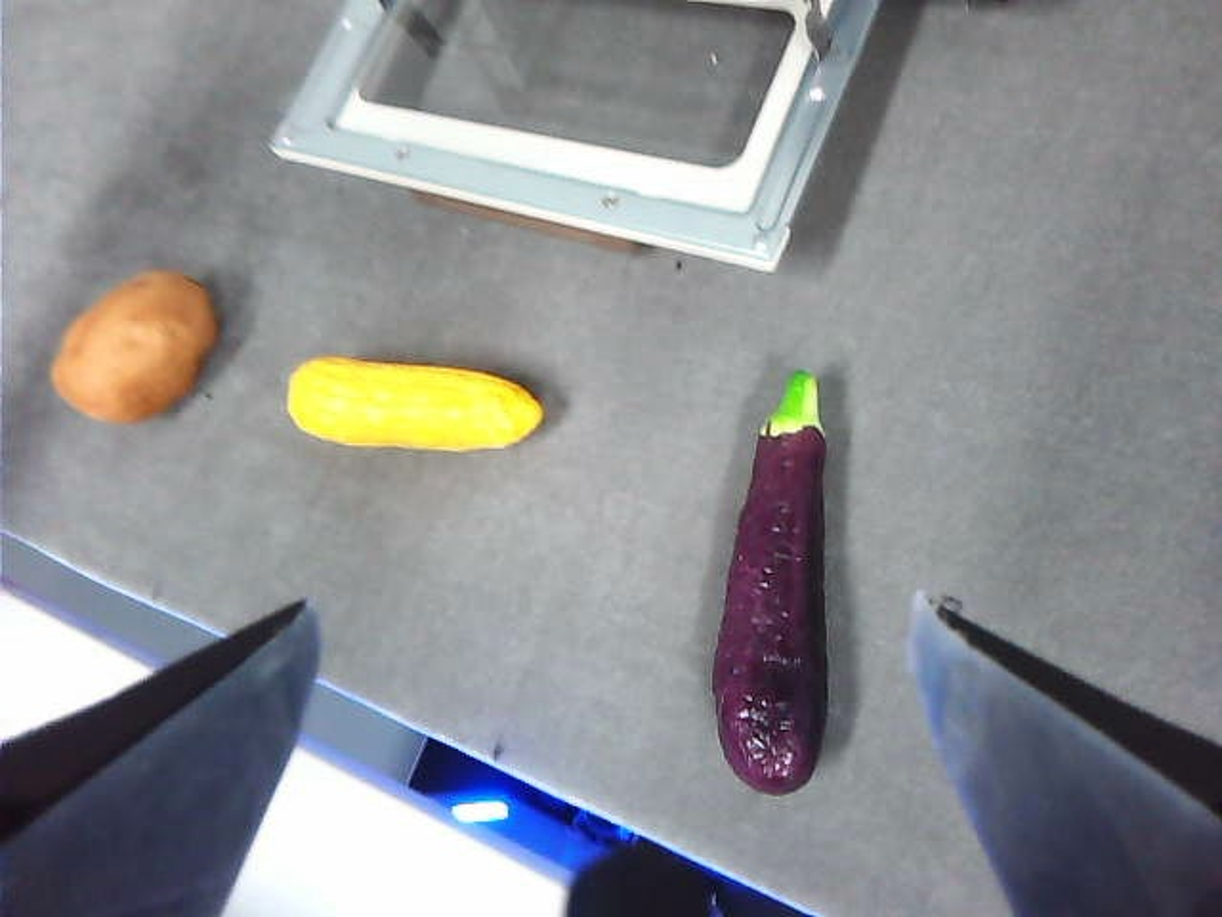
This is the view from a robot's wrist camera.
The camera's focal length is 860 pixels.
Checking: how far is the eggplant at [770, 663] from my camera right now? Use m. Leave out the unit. 0.336
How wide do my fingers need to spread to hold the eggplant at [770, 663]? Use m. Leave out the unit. 0.038
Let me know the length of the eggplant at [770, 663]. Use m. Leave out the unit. 0.149
